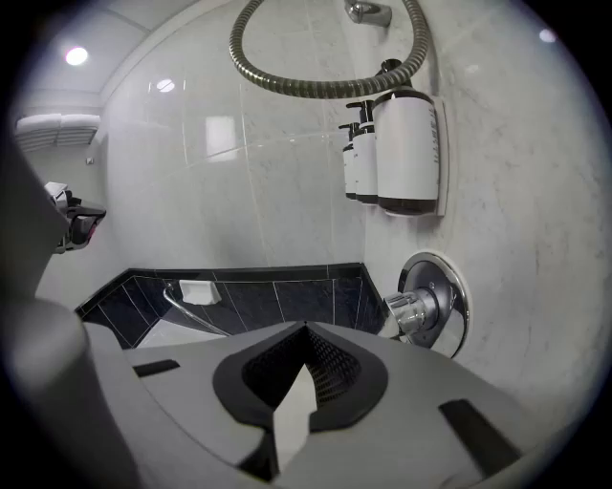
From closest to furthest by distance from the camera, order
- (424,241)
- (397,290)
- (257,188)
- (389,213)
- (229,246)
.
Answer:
(389,213)
(424,241)
(397,290)
(257,188)
(229,246)

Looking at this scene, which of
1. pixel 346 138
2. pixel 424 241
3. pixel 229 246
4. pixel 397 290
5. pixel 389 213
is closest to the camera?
pixel 389 213

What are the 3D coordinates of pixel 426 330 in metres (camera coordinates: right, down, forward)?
(0.152, 0.107, 0.139)

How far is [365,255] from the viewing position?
0.455 meters

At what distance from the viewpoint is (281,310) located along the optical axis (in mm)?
613

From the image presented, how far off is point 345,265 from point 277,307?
348 millimetres

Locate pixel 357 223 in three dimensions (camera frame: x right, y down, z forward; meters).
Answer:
(0.152, -0.078, 0.427)

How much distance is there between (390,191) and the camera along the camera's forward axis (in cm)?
11.6

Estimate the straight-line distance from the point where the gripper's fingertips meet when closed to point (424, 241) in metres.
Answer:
0.182

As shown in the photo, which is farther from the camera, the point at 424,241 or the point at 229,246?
the point at 229,246

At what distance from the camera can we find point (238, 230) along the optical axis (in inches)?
18.11

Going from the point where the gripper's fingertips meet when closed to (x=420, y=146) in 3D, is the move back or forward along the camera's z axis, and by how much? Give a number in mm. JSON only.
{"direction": "back", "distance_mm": 22}

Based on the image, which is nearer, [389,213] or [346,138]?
[389,213]

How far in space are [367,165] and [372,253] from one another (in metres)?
0.260

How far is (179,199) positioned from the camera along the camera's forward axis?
0.418 metres

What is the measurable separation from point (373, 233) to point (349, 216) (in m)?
0.093

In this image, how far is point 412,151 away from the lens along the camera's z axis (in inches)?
3.51

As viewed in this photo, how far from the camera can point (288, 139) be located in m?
0.338

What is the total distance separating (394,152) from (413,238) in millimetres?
138

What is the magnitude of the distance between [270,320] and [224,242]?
1.406 feet

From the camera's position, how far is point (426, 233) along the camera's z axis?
15.6cm

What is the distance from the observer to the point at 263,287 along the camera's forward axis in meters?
0.558

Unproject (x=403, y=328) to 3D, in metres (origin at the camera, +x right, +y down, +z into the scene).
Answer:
(0.111, 0.093, 0.137)

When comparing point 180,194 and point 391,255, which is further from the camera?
point 180,194

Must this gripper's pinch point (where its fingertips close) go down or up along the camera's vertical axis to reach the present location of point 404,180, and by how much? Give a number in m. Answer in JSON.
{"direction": "up", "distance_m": 0.111}

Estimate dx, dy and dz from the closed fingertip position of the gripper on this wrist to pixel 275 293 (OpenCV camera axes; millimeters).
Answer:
(-123, 133, 463)

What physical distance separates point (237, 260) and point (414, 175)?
1.818 ft
